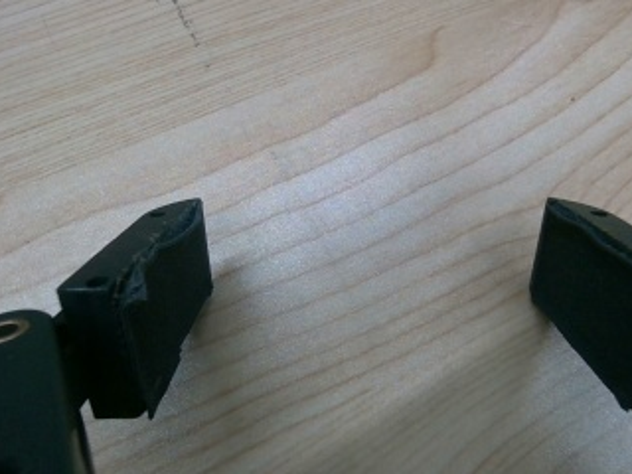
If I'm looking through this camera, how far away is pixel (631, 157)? 4 in
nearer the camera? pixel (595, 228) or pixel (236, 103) pixel (595, 228)
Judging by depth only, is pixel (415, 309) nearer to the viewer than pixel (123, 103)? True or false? true
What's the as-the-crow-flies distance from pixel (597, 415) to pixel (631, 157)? 3 in
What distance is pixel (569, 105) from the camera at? 5 in
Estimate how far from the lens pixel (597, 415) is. 3 in
